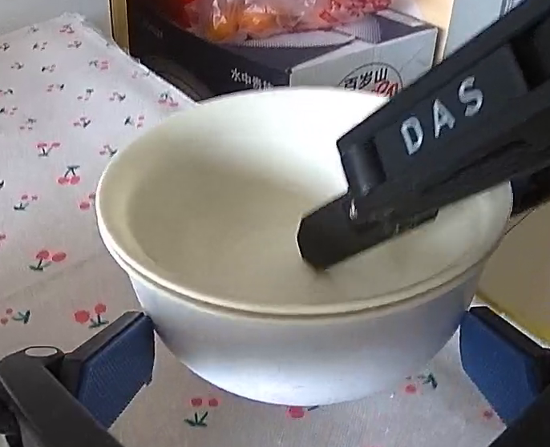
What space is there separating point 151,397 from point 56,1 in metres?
0.42

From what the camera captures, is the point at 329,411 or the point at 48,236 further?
the point at 48,236

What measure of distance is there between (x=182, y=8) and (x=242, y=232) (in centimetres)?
59.0

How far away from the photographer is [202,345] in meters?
0.12

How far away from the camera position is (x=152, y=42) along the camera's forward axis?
29.44 inches

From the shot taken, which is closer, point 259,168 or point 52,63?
point 259,168

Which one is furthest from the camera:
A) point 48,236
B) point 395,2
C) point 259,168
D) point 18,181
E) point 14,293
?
point 395,2

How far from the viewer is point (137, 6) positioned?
0.75 metres

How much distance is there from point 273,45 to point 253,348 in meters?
0.56

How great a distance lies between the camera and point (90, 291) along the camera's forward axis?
0.24 meters

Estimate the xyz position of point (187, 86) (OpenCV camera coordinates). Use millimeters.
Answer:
(-110, -169, 721)

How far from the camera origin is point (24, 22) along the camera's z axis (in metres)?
0.47

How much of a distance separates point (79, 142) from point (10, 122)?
58 millimetres

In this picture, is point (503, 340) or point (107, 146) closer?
point (503, 340)

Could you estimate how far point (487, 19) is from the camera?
67.0 centimetres

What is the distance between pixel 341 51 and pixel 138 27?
30.6 centimetres

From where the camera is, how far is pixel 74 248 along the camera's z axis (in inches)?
10.28

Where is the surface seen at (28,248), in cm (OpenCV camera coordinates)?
(-11.4, 1.3, 26.0)

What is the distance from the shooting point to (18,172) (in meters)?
0.30

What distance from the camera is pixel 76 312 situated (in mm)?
232

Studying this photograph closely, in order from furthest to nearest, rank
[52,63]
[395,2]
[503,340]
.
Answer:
[395,2], [52,63], [503,340]

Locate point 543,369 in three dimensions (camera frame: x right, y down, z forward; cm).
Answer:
(4.8, 2.7, 9.9)

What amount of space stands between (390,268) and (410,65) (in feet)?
1.97
